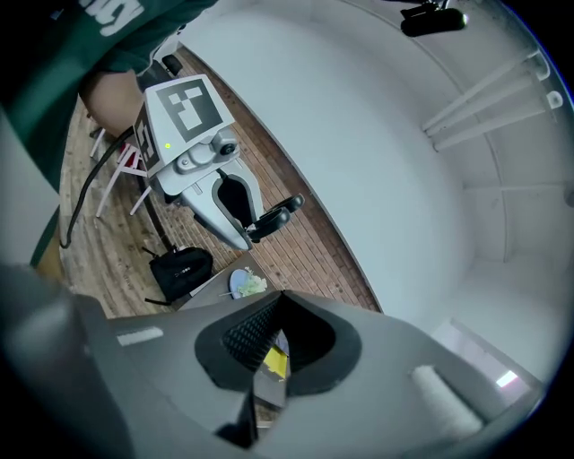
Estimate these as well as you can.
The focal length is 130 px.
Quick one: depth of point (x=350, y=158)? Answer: approximately 88.0 centimeters
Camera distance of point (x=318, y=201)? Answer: approximately 93.9 centimeters
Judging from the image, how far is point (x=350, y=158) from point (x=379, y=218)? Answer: approximately 50.1 centimeters
